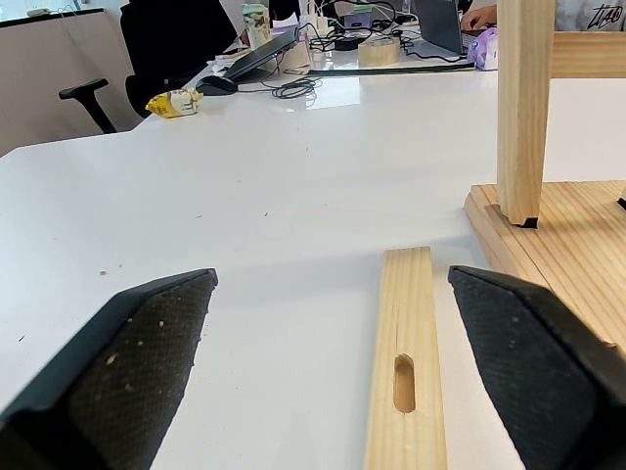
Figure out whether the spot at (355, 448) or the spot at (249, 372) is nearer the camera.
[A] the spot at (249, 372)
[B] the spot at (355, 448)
B
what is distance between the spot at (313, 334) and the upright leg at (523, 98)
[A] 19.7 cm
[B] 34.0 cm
A
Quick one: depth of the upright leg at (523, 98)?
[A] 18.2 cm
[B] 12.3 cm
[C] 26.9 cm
A
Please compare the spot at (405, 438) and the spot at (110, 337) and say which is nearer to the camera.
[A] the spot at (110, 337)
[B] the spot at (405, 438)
A
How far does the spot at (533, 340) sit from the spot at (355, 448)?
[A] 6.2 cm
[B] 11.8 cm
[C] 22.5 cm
B
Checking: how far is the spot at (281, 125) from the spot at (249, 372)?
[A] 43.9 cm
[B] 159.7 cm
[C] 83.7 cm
A
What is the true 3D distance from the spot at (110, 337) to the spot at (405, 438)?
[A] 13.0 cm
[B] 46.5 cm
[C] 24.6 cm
A
